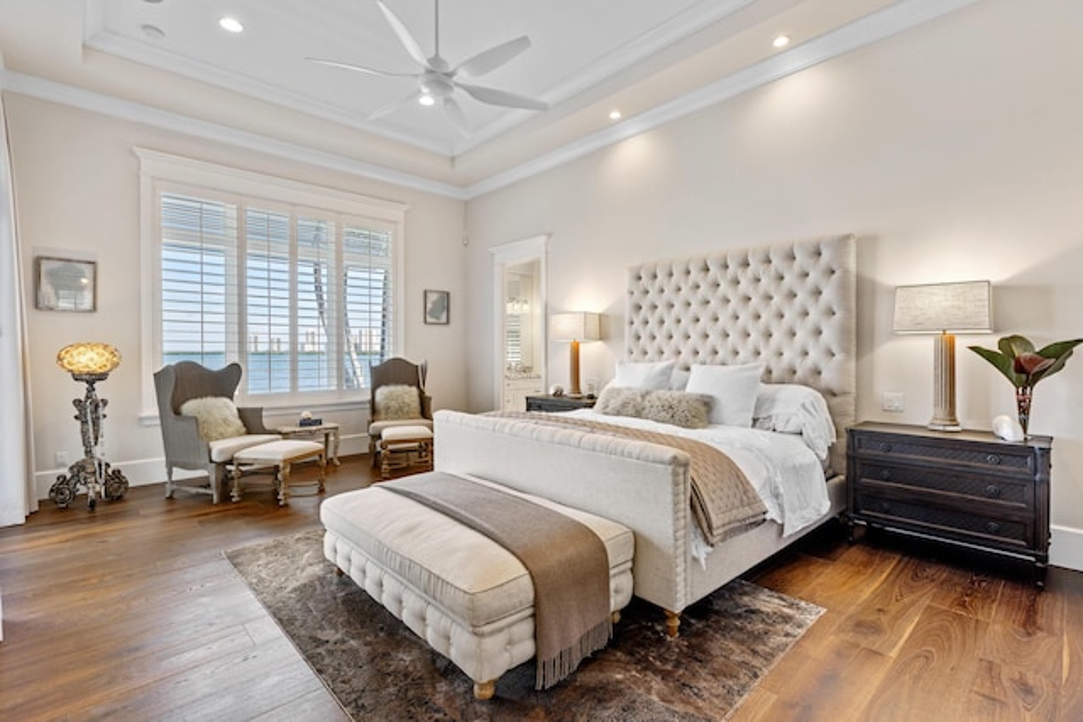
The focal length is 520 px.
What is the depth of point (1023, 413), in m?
2.842
